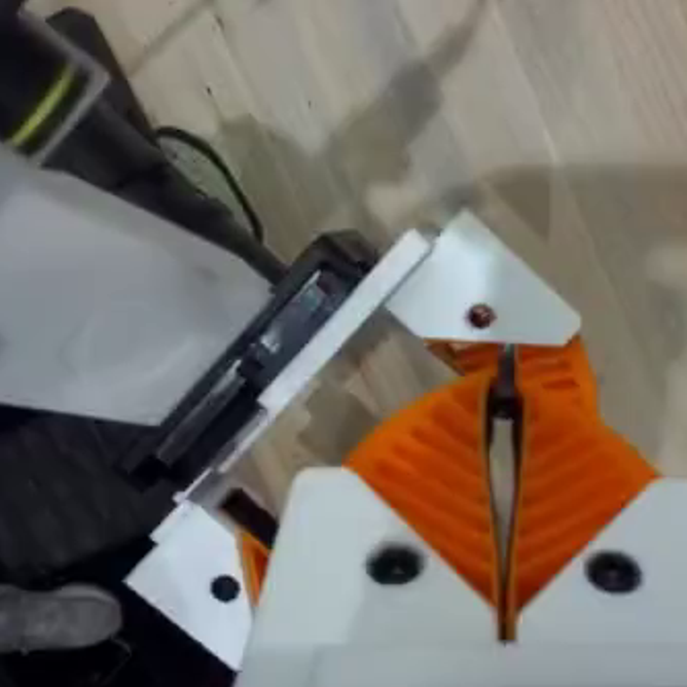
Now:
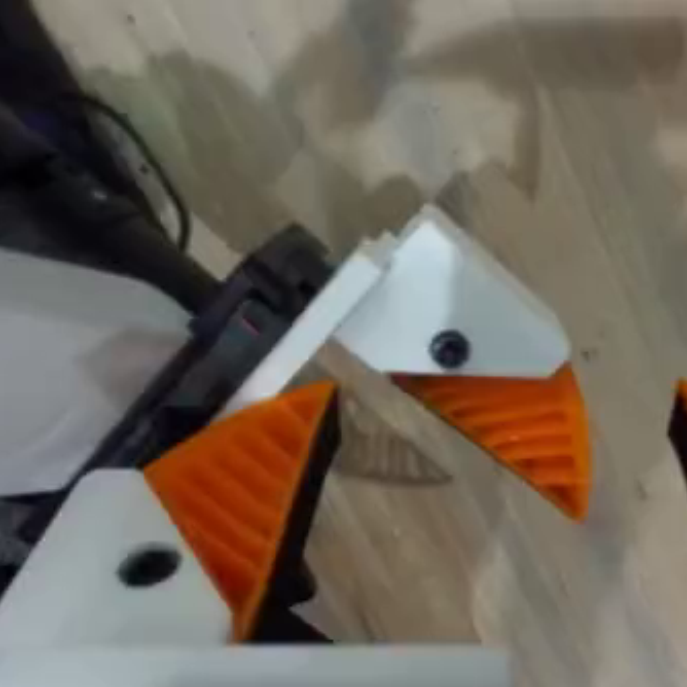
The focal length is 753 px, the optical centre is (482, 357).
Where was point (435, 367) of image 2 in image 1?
[467, 332]
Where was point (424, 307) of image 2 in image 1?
[460, 285]
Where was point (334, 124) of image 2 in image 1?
[375, 175]
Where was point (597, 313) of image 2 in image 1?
[604, 340]
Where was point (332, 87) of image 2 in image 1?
[374, 144]
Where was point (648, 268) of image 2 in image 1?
[649, 299]
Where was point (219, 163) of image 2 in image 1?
[274, 209]
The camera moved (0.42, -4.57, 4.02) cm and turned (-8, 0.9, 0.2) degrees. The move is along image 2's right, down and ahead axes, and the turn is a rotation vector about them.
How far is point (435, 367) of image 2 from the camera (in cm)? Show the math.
Match in image 1: (467, 332)
Lens distortion: small
Without the rotation = (467, 332) rotated by (8, -0.9, -0.2) degrees = (455, 226)
Parallax in y = 226 − 367 = -141 px
Pixels from centre = 226 − 357 = -131 px
Depth = (focal length × move down − pixels from centre × move ahead) / parallax = (753 × (-4.57) − (-131) × 4.02) / (-141) = (-3441.21 − (-526.62)) / (-141) = -2914.59 / (-141) = 20.7 cm
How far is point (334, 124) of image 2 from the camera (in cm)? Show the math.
Match in image 1: (375, 175)
Lens distortion: small
Without the rotation = (375, 175) rotated by (8, -0.9, -0.2) degrees = (357, 59)
Parallax in y = 59 − 124 = -65 px
Pixels from centre = 59 − 357 = -298 px
Depth = (focal length × move down − pixels from centre × move ahead) / parallax = (753 × (-4.57) − (-298) × 4.02) / (-65) = (-3441.21 − (-1197.96)) / (-65) = -2243.25 / (-65) = 34.5 cm
